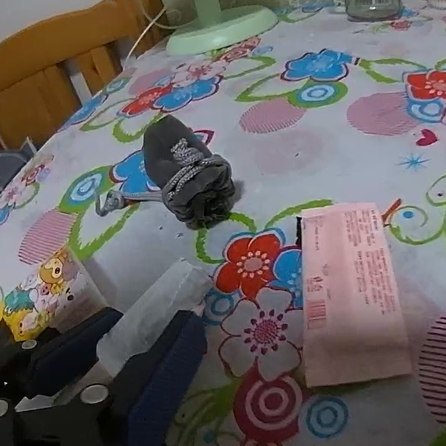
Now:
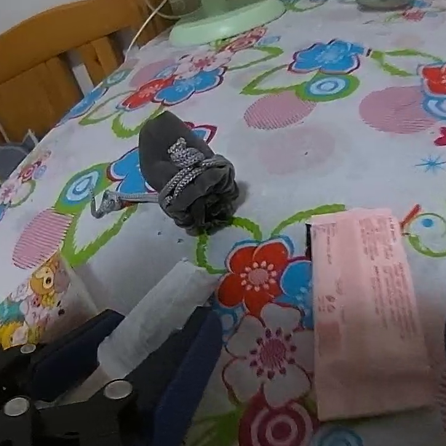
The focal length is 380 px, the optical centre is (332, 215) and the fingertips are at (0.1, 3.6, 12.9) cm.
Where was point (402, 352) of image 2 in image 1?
[383, 327]
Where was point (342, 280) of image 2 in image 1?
[328, 265]
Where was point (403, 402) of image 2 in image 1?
[384, 371]
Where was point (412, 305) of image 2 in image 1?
[392, 285]
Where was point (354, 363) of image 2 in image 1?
[339, 337]
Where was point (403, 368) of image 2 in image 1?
[384, 340]
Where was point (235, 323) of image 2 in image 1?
[231, 306]
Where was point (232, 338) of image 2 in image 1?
[227, 319]
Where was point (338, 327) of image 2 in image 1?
[325, 306]
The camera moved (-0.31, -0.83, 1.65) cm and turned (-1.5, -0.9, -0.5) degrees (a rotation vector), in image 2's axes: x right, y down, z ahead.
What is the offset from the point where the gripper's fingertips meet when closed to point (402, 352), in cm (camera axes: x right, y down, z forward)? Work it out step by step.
Same point in image 1: (383, 327)
Lens distortion: too large to triangulate
Depth: about 12.2 cm
Right of the camera: about 2.4 cm
Down from the camera: about 4.7 cm
From the fingertips = (right, down, depth) - fingertips = (2.4, 4.7, 12.2) - (0.1, 3.6, 12.9) = (2.3, 1.1, -0.7) cm
Between the fingers? maybe
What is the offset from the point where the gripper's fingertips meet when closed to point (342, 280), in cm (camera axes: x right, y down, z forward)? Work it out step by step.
Same point in image 1: (328, 265)
Lens distortion: small
With the camera's turn undone = (328, 265) rotated by (1.5, 0.9, 0.5) degrees = (334, 255)
Shift in y = 255 - 280 = -25 px
Pixels from centre = 255 - 215 = 40 px
Depth = (focal length * move down - pixels from centre * move ahead) / shift = (380 * (-0.83) - 40 * 1.65) / (-25) = (-315.4 - 66) / (-25) = -381.4 / (-25) = 15.3 cm
Right of the camera = (x - centre x) * depth / focal length = (342 - 332) * 15.3 / 380 = 0.4 cm
Down from the camera = (y - centre y) * depth / focal length = (280 - 215) * 15.3 / 380 = 2.6 cm
From the fingertips = (right, down, depth) - fingertips = (0.4, 2.6, 15.3) - (0.1, 3.6, 12.9) = (0.3, -1.0, 2.4) cm
Between the fingers? no
